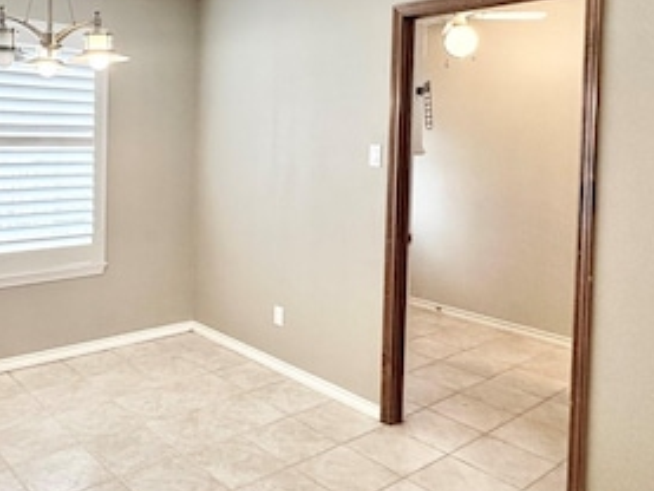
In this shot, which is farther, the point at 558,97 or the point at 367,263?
the point at 558,97

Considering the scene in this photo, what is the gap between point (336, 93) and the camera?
3.63 meters

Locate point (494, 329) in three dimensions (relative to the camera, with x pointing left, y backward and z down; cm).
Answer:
(-127, -552, 61)

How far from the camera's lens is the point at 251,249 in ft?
14.1

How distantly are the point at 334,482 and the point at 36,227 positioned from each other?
232 centimetres

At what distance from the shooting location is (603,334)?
9.43ft

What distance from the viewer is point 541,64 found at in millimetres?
5090

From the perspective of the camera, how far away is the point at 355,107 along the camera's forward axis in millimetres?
3551

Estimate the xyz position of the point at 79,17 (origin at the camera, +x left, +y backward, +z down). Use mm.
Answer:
(1686, -3780, -1554)

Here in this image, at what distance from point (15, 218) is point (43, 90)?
844mm

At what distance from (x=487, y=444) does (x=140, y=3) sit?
11.3 ft

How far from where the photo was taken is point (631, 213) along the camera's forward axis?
2.74 m

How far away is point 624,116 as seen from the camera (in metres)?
2.70

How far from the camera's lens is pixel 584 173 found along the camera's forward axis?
9.29 feet

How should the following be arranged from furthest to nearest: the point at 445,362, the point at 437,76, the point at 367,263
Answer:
1. the point at 437,76
2. the point at 445,362
3. the point at 367,263

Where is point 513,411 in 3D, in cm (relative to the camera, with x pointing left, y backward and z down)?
(-98, -395, 88)

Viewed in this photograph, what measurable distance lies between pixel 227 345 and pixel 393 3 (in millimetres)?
2607

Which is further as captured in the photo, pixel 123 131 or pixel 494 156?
pixel 494 156

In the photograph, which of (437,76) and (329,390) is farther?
(437,76)

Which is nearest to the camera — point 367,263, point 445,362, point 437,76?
point 367,263

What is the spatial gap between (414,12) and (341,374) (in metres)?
2.09

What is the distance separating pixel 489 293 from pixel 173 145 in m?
2.91

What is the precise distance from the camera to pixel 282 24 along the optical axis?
3.86 m
